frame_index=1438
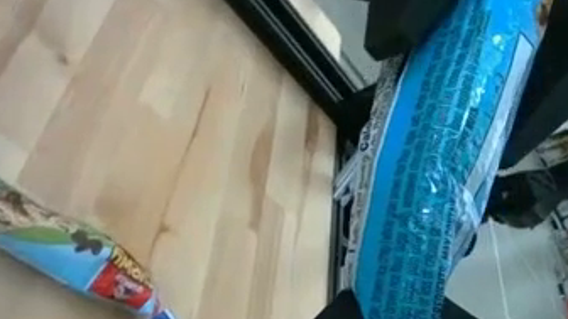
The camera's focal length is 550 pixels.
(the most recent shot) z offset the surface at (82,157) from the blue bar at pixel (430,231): 9.7 inches.
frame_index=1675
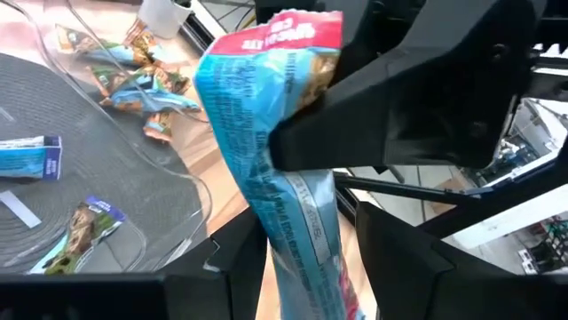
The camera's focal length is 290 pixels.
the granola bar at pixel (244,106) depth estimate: 2.6 inches.
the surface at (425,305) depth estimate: 2.5 inches.
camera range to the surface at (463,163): 4.0 inches.
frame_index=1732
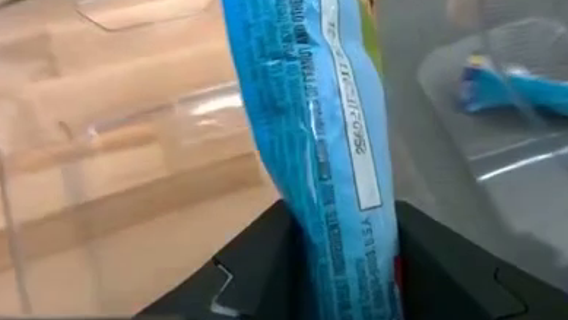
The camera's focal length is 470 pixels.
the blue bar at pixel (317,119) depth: 3.4 inches.
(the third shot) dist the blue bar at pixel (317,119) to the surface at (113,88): 9.9 inches.
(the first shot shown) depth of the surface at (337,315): 3.5 inches.
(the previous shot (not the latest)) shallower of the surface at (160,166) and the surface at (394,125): The surface at (394,125).
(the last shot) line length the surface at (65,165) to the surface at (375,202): 9.7 inches.
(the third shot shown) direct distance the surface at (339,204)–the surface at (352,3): 1.6 inches.
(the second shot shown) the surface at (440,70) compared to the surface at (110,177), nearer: The surface at (440,70).
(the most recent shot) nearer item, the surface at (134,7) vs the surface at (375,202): The surface at (375,202).
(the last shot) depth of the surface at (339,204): 3.4 inches.
